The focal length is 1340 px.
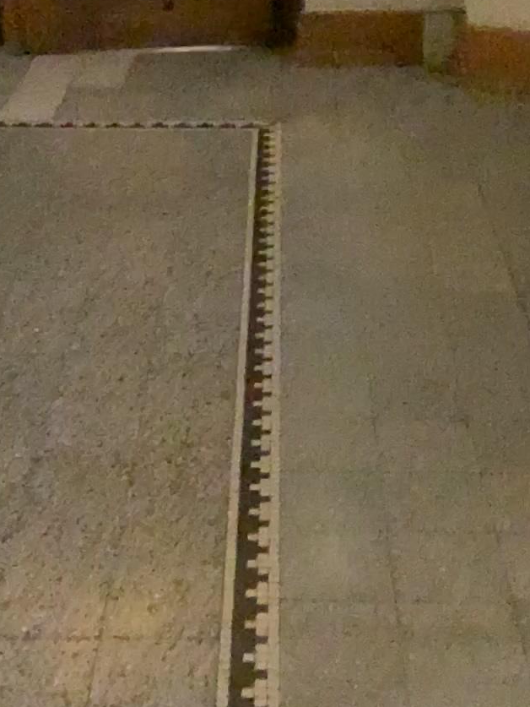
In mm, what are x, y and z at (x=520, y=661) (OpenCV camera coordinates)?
(413, 497, 2190)

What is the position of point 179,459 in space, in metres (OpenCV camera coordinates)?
(-0.18, 0.21, 2.73)

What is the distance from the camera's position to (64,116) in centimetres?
468

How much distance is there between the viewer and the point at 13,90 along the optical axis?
493cm

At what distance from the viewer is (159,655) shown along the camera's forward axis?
7.25ft

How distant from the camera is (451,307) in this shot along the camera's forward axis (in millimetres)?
3333

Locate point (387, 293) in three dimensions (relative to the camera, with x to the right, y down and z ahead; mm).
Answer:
(311, -151, 3400)

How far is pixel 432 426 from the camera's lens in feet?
9.30

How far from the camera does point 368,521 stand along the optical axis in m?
2.54

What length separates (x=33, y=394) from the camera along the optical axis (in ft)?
9.73

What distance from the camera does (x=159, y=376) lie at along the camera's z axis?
304cm

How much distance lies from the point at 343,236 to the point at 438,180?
533mm

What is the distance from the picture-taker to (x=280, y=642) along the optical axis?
224 centimetres
